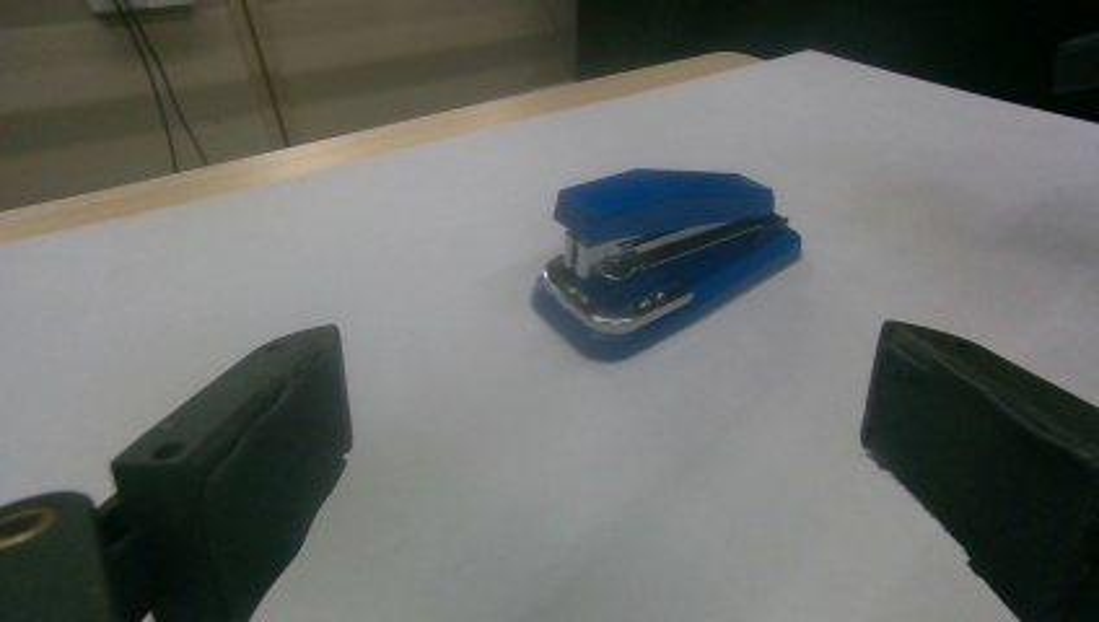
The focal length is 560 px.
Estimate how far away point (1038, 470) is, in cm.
6.3
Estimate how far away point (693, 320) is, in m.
0.24
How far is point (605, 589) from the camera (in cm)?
15.3
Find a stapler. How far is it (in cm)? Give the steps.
Position in the image: (677, 234)
Edge pixels: (538, 309), (752, 181)
Size in the image = √((752 − 538)² + (309 − 181)²) = 249 px
Physical size ≈ 11.2 cm
Depth = focal length × physical size ÷ size in the image = 560 × 11.2 ÷ 249 = 25.2 cm
